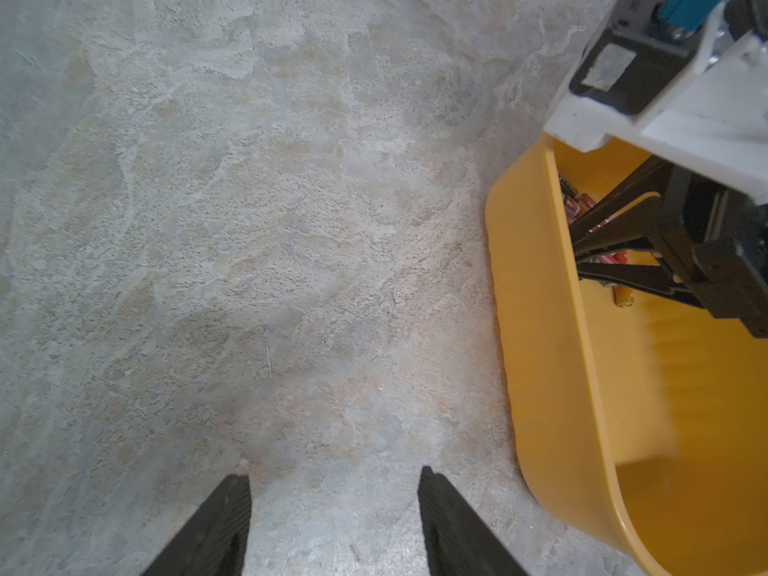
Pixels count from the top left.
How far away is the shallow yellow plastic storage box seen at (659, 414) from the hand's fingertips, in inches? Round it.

About 11 in.

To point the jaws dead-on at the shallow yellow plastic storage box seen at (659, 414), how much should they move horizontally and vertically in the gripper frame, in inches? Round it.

Right: 9 in / down: 4 in.

